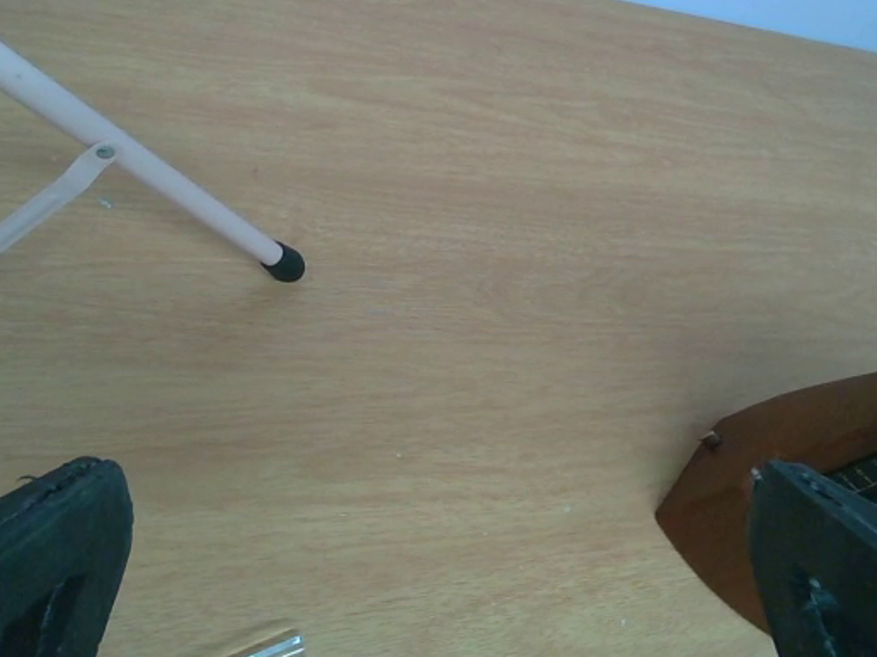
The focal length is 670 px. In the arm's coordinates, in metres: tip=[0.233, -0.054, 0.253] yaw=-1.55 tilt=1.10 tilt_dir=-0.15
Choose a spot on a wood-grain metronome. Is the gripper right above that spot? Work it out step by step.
Wood-grain metronome: pixel (845, 428)
Spot straight below the gripper: (258, 649)
Gap right in the image ≈ 0.248 m
Gap up in the image ≈ 0.092 m
Image right, in the arm's axes = (cos(yaw), sin(yaw)) = (cos(-1.55), sin(-1.55)) = (0.021, -1.000)
Image up, in the arm's axes = (-sin(yaw), cos(yaw)) = (1.000, 0.021)
Move = gap right × image right + gap up × image up = 0.248 × (0.021, -1.000) + 0.092 × (1.000, 0.021) = (0.097, -0.246) m
New position = tip + move = (0.233, -0.054) + (0.097, -0.246) = (0.330, -0.300) m
Length of the move = √(0.097² + (-0.246)²) = 0.264 m
Lined up (within 0.02 m)? 0.264 ≥ 0.02, so no
